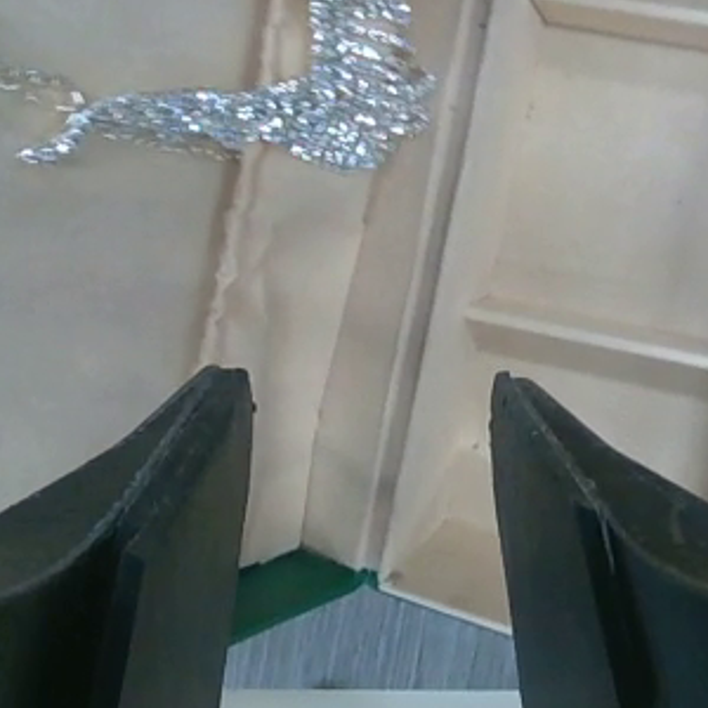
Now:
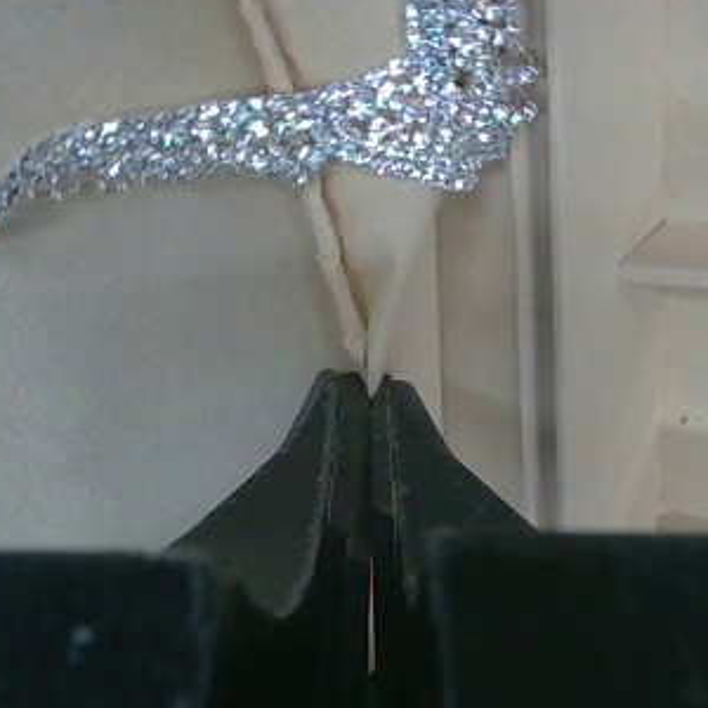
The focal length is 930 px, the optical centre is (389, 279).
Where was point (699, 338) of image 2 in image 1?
hidden
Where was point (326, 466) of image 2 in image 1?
on the gripper
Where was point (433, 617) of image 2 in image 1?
on the gripper
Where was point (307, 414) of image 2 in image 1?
on the gripper
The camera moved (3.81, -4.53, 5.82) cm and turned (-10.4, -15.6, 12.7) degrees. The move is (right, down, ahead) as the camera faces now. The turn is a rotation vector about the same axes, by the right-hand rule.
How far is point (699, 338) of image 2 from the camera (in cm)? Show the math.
Match in image 1: hidden, so can't triangulate
Depth ≈ 19.6 cm
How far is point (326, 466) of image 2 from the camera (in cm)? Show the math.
Match in image 1: it moves with the camera, so can't triangulate
Depth ≈ 10.1 cm
